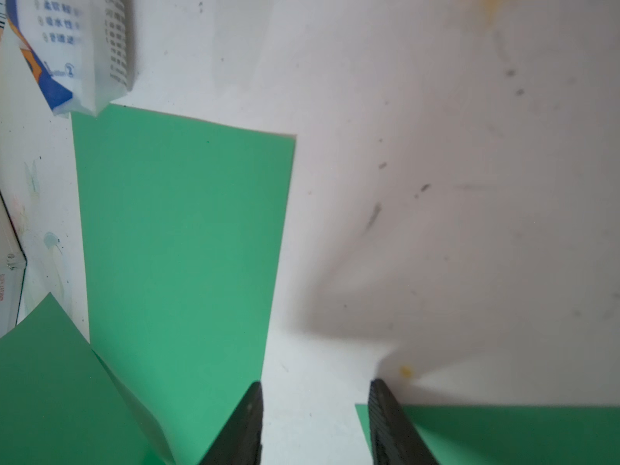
Q1. Depth to the surface at (x=186, y=321), please. (in centimeters) Just the number.
A1. 16.2

Q2. Depth to the surface at (x=306, y=82), please. (in centimeters) Just the number.
A2. 9.6

Q3. Depth to the surface at (x=510, y=449), please. (in centimeters) Just the number.
A3. 7.4

Q4. Depth to the surface at (x=389, y=249), please. (in centimeters) Just the number.
A4. 8.7

Q5. Depth to the surface at (x=329, y=52), please. (in centimeters) Just the number.
A5. 9.0

Q6. Depth to the surface at (x=388, y=431), please. (in centimeters) Just the number.
A6. 6.9

